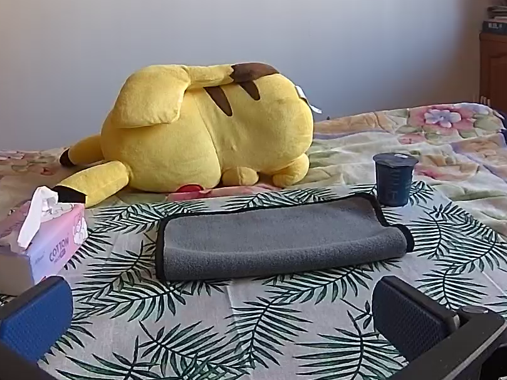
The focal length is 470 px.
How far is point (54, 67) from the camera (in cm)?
171.5
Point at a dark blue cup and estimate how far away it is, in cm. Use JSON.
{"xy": [393, 179], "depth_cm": 63.8}
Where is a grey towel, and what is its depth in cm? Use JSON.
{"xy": [277, 240], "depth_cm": 54.5}
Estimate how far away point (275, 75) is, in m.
0.847
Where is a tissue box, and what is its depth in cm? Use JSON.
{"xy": [31, 246], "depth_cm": 45.6}
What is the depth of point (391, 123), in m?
1.095
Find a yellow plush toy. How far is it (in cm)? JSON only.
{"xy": [203, 140], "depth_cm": 79.5}
